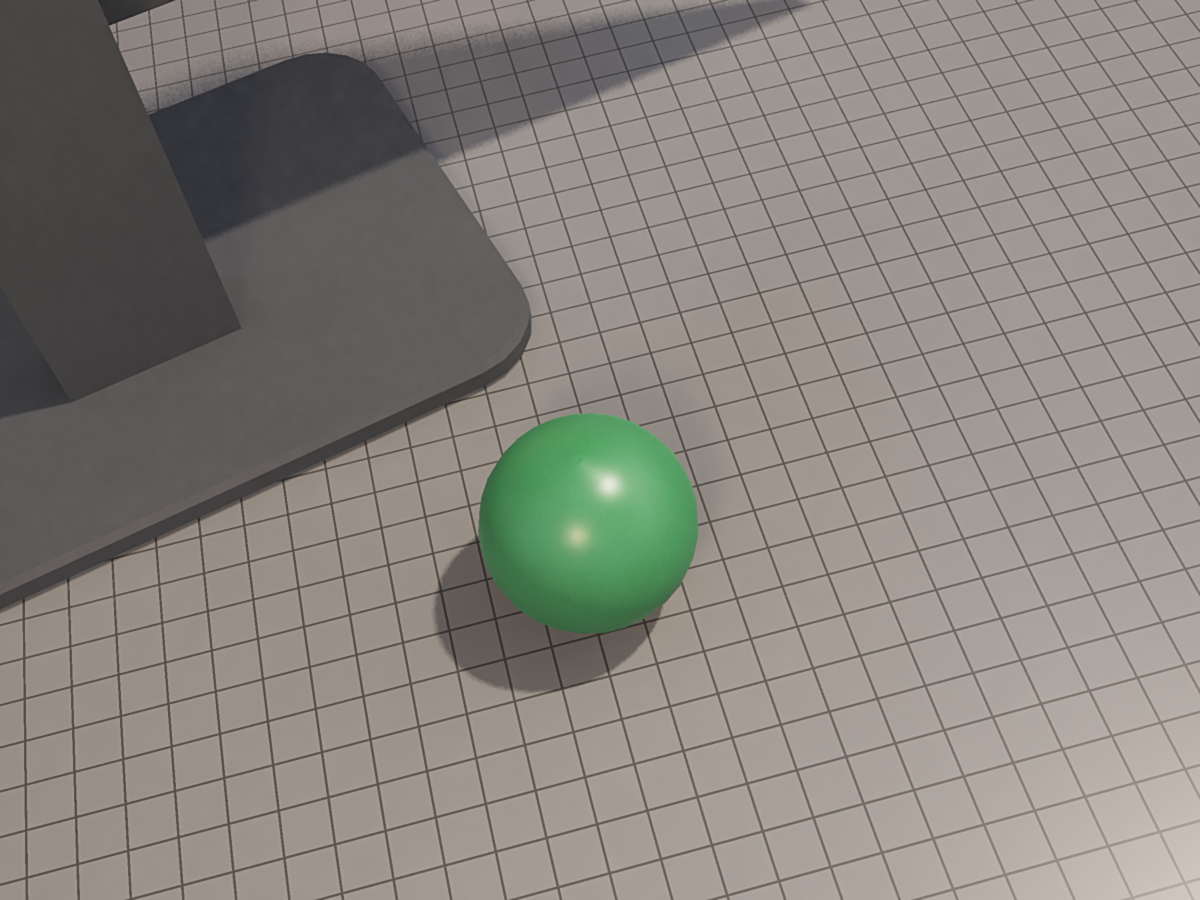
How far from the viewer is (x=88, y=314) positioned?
0.428m

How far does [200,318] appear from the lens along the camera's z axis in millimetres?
450

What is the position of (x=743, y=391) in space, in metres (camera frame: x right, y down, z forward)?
(0.042, -0.017, 0.441)

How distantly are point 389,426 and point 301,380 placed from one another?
3.1 cm

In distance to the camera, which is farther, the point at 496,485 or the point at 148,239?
the point at 148,239

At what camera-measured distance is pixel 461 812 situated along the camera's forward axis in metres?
0.371

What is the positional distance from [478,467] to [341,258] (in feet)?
0.298

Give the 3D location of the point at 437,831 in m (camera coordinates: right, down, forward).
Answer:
(-0.040, 0.094, 0.369)

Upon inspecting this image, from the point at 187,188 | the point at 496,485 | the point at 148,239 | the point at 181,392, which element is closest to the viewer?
the point at 496,485

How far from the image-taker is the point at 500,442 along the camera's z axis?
0.438 meters

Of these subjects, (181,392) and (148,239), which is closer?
(148,239)

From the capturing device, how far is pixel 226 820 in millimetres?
376

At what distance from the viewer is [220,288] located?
44.5 cm

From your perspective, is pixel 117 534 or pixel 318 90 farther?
pixel 318 90

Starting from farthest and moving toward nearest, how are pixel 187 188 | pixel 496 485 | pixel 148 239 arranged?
pixel 187 188
pixel 148 239
pixel 496 485

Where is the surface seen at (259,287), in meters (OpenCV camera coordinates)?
(-0.107, -0.051, 0.470)

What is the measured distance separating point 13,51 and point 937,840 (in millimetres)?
293

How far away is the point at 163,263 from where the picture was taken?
42.8 centimetres

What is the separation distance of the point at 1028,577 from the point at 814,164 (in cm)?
16.7

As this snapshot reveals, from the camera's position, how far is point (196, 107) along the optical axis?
1.720ft

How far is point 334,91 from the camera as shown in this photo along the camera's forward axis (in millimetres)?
522

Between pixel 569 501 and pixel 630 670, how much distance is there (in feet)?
0.191

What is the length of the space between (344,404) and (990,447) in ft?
0.613
